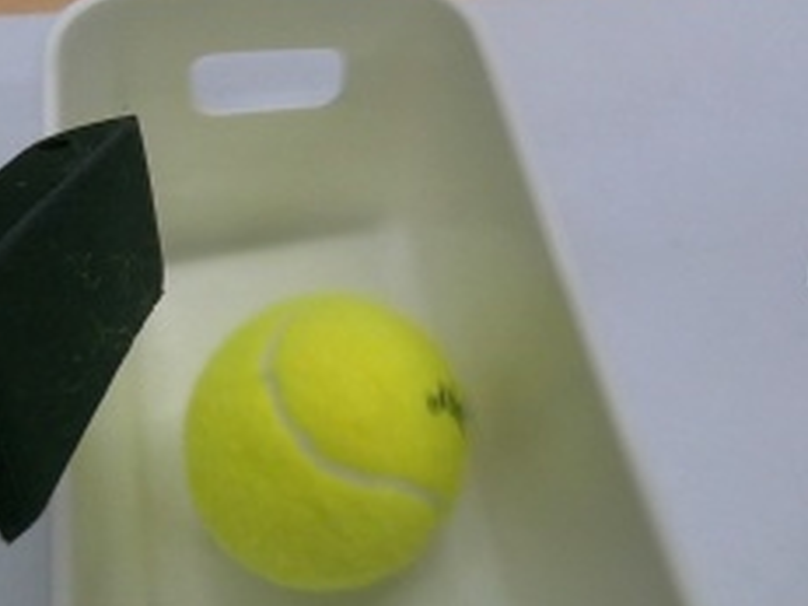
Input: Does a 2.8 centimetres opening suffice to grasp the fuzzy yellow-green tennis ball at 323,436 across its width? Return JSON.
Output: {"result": false}
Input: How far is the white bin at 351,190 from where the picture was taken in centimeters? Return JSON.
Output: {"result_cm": 23.9}
